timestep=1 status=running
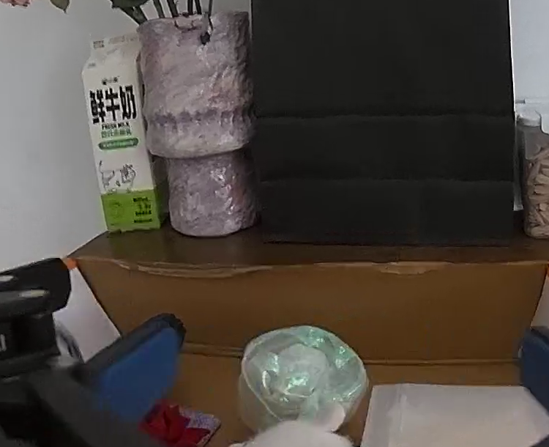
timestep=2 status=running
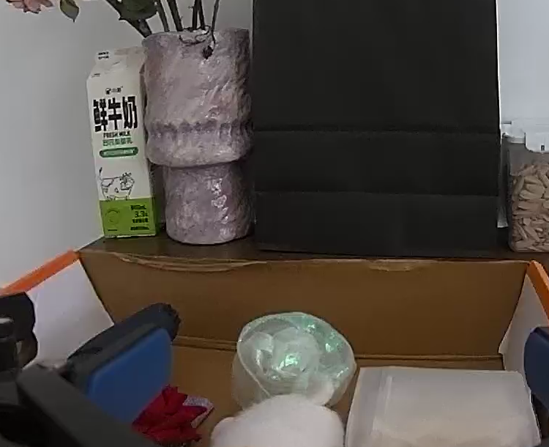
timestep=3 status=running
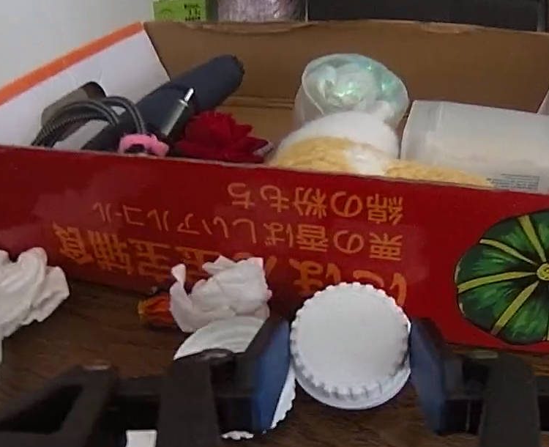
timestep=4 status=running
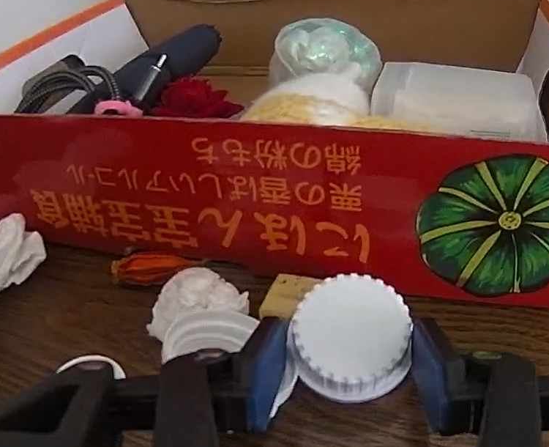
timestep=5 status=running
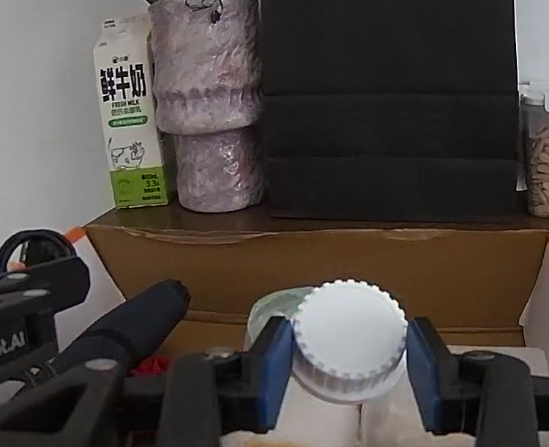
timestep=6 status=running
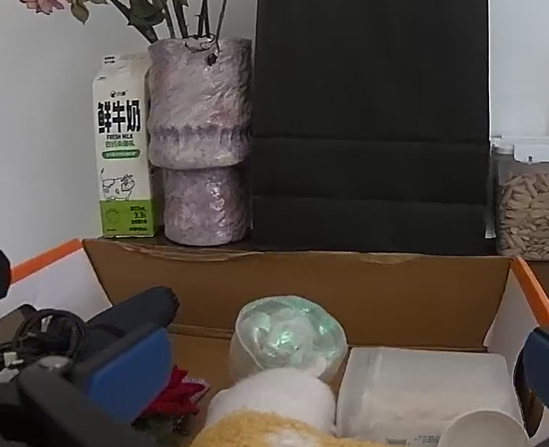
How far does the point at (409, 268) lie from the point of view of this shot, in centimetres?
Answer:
The point at (409, 268) lies at roughly 35.2 centimeters from the camera.
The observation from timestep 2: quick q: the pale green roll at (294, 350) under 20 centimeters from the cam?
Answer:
nope
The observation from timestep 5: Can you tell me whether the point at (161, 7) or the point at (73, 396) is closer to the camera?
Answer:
Comparing the point at (161, 7) and the point at (73, 396), the smaller distance from the camera belongs to the point at (73, 396).
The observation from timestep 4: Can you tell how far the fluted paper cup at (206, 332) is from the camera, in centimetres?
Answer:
Along the camera's viewing axis, the fluted paper cup at (206, 332) is 17.9 centimeters out.
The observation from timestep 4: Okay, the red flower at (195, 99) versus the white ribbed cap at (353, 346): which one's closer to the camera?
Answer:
Between the red flower at (195, 99) and the white ribbed cap at (353, 346), the one closer to the camera is the white ribbed cap.
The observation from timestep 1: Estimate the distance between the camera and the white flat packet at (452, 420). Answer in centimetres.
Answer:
The z-distance from the camera to the white flat packet at (452, 420) is 22.1 centimeters.
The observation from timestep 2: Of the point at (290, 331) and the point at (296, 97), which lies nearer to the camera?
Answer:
In the comparison between the point at (290, 331) and the point at (296, 97), the closer to the camera is the point at (290, 331).
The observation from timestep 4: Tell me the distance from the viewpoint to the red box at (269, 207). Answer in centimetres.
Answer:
The estimated depth of the red box at (269, 207) from the camera is 19.4 centimeters.
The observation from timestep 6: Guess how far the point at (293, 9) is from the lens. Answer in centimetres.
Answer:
From the lens, the point at (293, 9) is about 55.9 centimeters away.
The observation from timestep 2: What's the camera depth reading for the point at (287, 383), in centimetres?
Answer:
The distance from the camera to the point at (287, 383) is 26.1 centimeters.
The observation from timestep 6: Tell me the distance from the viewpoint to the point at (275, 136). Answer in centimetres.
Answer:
Along the camera's viewing axis, the point at (275, 136) is 58.7 centimeters out.
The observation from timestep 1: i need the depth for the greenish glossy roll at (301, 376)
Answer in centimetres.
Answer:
As far as I can tell, the greenish glossy roll at (301, 376) is 25.4 centimeters from the camera.
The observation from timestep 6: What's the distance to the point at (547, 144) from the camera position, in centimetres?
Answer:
The range from the camera to the point at (547, 144) is 49.8 centimeters.
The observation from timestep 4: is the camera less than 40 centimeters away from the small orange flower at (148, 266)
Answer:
yep
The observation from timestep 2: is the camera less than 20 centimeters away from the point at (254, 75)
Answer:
nope
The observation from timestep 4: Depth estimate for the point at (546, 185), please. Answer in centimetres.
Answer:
Looking through the camera, the point at (546, 185) is about 15.5 centimeters away.
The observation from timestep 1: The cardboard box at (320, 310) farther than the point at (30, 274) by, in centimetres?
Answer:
The cardboard box at (320, 310) is farther from the camera than the point at (30, 274) by 16.3 centimeters.
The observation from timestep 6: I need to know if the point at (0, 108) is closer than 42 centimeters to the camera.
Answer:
nope
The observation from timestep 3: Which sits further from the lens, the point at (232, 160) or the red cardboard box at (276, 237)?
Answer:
In terms of distance to the camera, between the red cardboard box at (276, 237) and the point at (232, 160) the larger belongs to the point at (232, 160).
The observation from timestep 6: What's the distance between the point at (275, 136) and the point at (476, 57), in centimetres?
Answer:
Going straight from the point at (275, 136) to the point at (476, 57) covers 22.9 centimeters.
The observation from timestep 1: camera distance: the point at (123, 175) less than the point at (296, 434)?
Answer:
nope
